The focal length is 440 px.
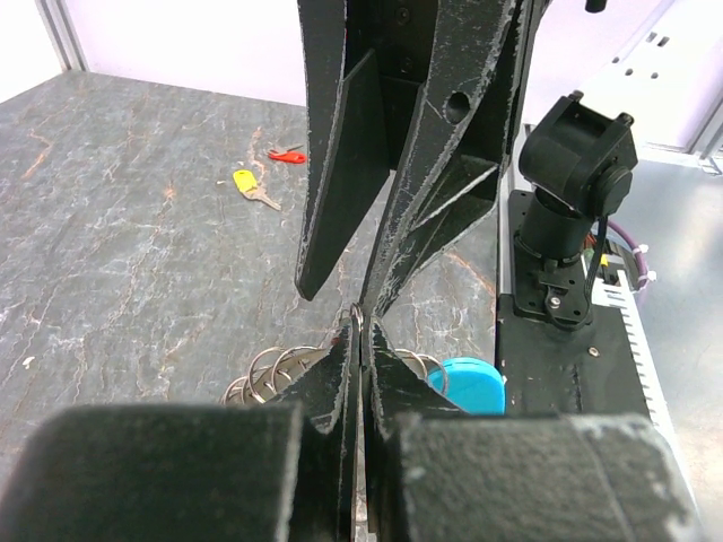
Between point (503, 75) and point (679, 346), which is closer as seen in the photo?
point (503, 75)

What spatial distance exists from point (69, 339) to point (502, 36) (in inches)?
14.76

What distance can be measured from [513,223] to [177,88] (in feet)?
1.84

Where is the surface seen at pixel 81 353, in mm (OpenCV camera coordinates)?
(-221, 63, 340)

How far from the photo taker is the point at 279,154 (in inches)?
22.35

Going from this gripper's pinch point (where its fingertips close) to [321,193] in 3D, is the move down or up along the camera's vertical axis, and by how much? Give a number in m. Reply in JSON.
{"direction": "up", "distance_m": 0.047}

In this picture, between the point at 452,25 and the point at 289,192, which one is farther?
the point at 289,192

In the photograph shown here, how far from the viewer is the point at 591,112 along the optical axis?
0.35 m

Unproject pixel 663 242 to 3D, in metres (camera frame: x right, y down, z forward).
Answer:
(0.332, -0.034, 0.493)

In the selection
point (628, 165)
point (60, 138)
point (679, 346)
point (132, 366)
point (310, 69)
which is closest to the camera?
point (310, 69)

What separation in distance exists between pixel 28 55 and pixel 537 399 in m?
0.86

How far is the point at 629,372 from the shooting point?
0.36m

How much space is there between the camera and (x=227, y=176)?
0.53 metres

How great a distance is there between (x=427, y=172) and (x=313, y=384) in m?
0.08

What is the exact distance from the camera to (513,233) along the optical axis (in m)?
0.47

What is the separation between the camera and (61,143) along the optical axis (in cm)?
55.4

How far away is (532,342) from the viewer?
0.38 metres

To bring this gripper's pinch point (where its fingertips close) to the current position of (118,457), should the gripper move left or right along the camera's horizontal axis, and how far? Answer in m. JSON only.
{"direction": "left", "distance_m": 0.016}

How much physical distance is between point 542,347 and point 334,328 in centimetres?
17.7

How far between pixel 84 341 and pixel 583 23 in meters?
0.69

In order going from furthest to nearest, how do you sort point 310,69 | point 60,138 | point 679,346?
point 60,138 → point 679,346 → point 310,69

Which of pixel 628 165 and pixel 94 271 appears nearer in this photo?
pixel 628 165

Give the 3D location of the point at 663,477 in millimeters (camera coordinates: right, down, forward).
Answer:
(21, 14, 31)

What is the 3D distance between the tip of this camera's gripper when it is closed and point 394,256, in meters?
0.03

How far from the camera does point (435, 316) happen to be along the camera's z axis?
0.39 meters

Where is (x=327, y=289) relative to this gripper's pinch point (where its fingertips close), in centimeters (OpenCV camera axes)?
(-3.6, -0.3, 25.8)

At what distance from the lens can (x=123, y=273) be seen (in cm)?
40.3
